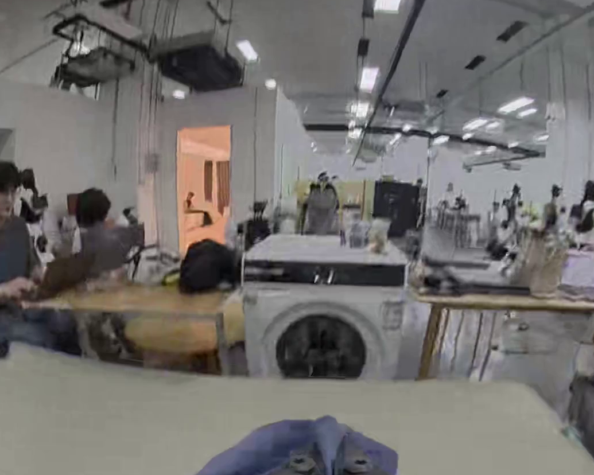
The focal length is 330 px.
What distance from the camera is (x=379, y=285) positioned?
1102mm

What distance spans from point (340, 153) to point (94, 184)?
17.728ft

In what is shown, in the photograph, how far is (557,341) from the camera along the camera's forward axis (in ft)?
7.101

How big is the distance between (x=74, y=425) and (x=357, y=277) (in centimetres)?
97.4

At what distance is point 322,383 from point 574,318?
3567 millimetres

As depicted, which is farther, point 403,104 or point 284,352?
point 403,104

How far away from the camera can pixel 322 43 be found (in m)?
7.211

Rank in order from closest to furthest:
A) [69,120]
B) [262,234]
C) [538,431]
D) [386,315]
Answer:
[538,431] → [386,315] → [262,234] → [69,120]

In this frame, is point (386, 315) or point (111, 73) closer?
point (386, 315)

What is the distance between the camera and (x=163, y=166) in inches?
240.15

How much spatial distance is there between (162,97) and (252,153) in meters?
2.226

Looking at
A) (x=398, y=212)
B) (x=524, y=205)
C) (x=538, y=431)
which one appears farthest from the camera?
(x=398, y=212)

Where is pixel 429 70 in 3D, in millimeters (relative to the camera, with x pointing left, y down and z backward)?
(-3202, -4427, -7363)

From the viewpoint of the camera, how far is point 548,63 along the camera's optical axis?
4.559m

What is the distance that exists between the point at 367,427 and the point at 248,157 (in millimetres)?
5832

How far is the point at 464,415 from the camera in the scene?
2.138 feet

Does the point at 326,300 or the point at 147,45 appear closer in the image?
the point at 326,300

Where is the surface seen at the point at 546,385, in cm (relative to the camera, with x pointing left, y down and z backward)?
(-165.7, 91.0, -157.1)

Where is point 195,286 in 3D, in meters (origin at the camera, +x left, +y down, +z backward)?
(0.354, 0.161, -1.101)

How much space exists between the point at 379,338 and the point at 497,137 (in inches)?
311.57

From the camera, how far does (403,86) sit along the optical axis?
24.579 feet

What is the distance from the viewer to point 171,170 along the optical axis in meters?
6.118

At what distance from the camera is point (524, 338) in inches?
88.98
